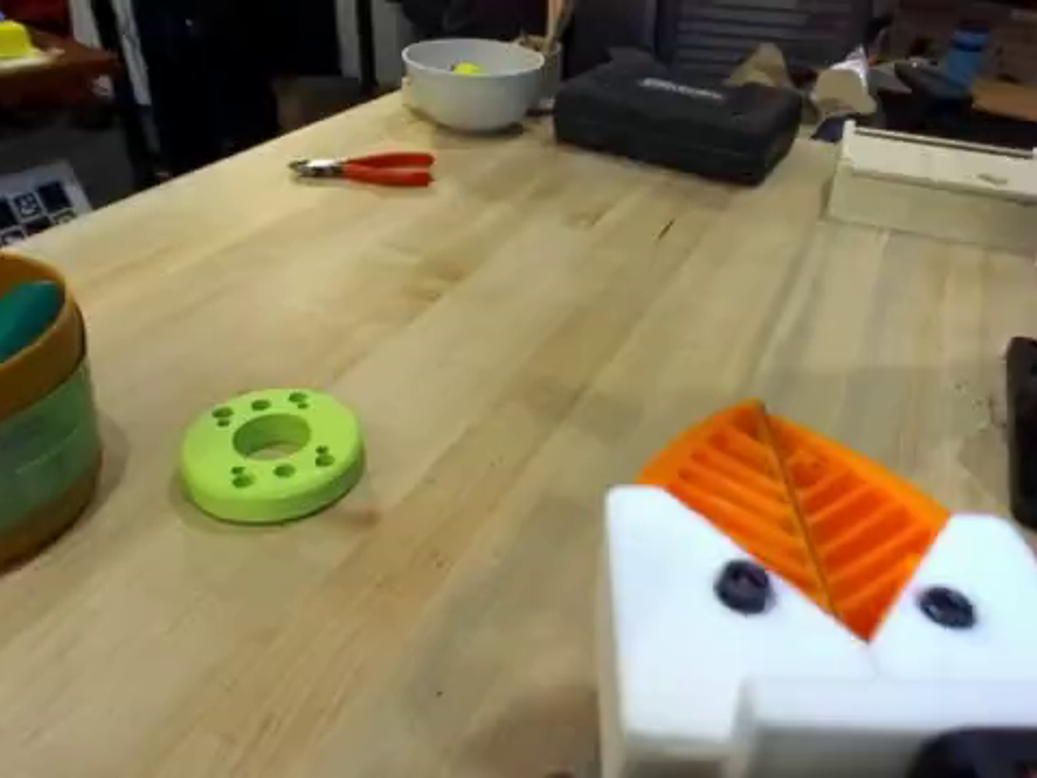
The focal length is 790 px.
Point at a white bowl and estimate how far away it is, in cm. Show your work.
Position in the image: (476, 104)
Endpoints: (407, 85), (539, 85)
Span in pixels = 539 - 407 = 132 px
Physical span ≈ 13.8 cm
Distance = focal length * physical span / span in pixels = 790 * 13.8 / 132 = 82.6 cm
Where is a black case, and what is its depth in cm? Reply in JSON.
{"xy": [640, 111], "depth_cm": 78.7}
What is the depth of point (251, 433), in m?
0.411
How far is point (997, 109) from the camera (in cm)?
168.6
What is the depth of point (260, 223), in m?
0.646
